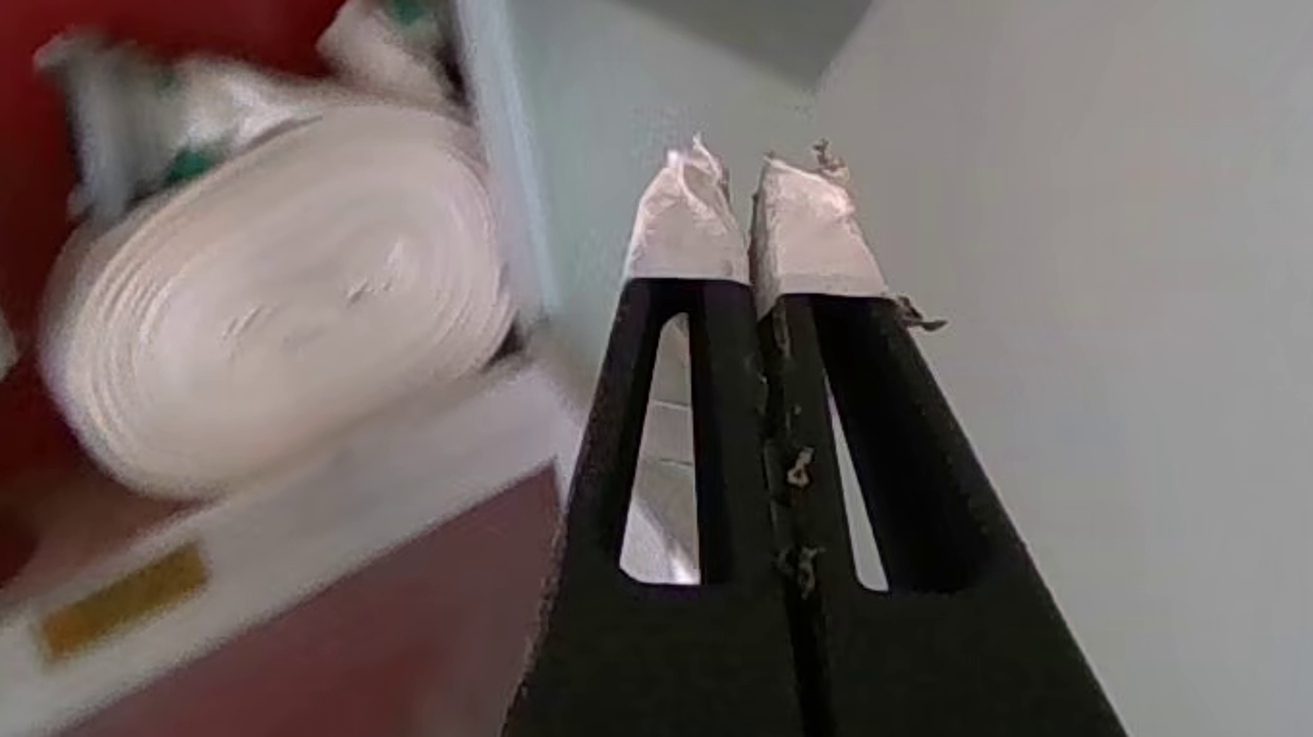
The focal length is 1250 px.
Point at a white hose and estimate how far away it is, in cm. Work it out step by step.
Location: (284, 296)
Endpoints: (63, 406), (489, 196)
Size in pixels = sqrt((489 - 63)^2 + (406 - 196)^2) = 475 px
Actual size ≈ 26.3 cm
Depth = focal length * actual size / size in pixels = 1250 * 26.3 / 475 = 69.2 cm
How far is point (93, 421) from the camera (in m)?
0.662
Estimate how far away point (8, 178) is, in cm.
72.1
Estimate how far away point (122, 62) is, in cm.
65.5
